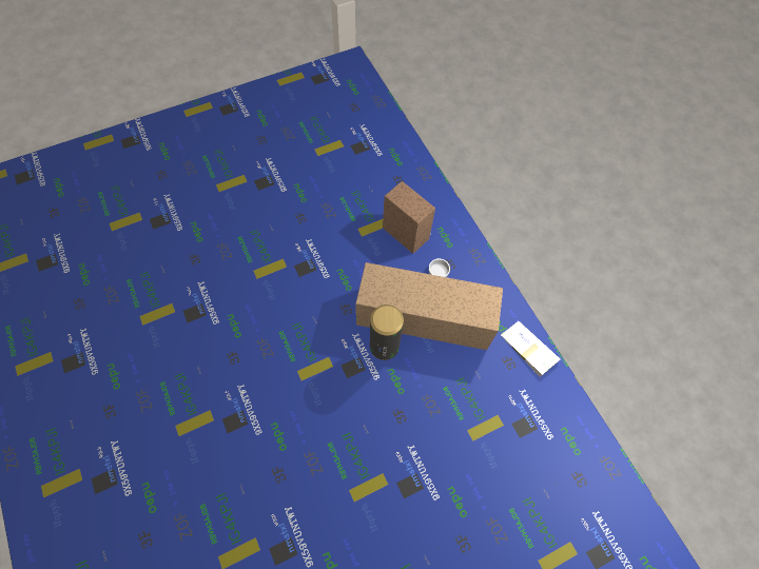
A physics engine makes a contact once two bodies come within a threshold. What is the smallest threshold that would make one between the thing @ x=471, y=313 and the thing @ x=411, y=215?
Around 8.7 cm
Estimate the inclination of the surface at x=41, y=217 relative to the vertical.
Around 90 degrees
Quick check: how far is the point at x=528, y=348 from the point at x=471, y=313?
Around 15.0 cm
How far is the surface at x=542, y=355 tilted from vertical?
Around 81 degrees
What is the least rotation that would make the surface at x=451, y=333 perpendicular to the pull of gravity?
Around 90 degrees
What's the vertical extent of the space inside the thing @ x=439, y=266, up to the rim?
Around 1.4 cm
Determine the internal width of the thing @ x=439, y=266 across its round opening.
Around 3.7 cm
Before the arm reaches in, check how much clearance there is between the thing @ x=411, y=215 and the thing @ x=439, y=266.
Around 4.2 cm
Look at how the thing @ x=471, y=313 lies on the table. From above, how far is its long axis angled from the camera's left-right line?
Around 11 degrees
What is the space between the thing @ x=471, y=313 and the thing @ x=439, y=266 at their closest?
Around 3.7 cm
